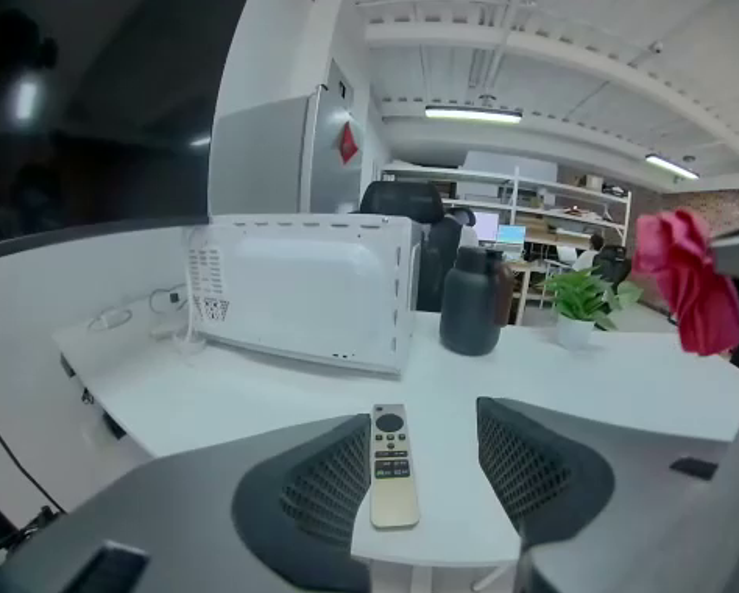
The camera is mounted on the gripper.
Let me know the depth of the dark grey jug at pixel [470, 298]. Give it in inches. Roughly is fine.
About 16 inches from the camera.

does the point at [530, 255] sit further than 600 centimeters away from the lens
No

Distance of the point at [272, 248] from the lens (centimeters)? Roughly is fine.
Close to 36 centimeters.

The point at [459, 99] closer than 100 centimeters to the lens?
No

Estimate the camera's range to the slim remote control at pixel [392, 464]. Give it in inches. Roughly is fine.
Roughly 9 inches from the viewpoint.

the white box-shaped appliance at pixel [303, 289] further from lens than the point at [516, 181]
No

